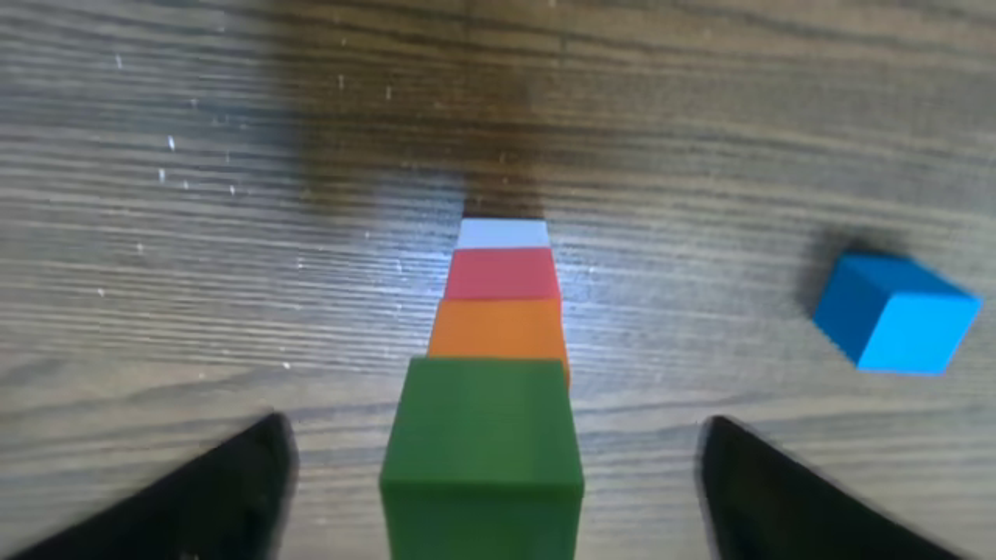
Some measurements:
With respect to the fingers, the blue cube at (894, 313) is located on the right.
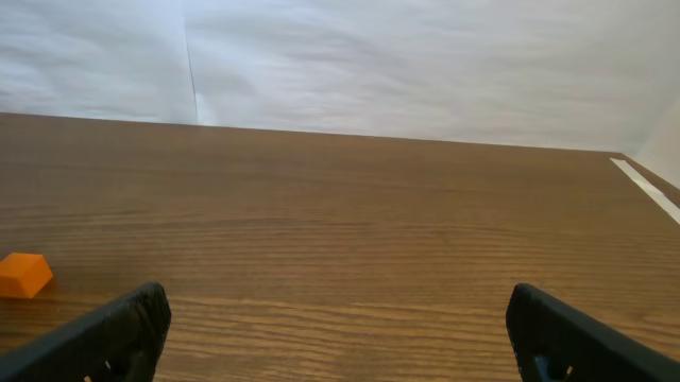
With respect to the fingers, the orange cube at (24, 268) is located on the left.
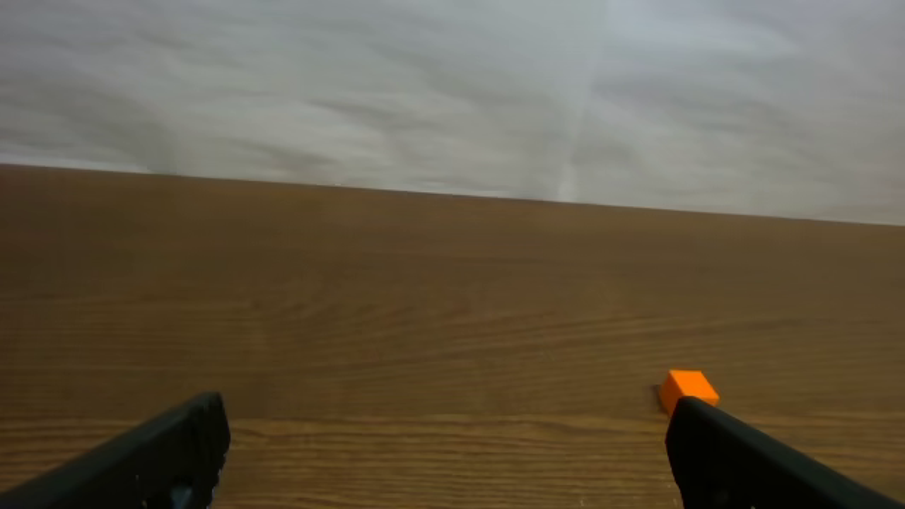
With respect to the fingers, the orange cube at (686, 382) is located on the right.
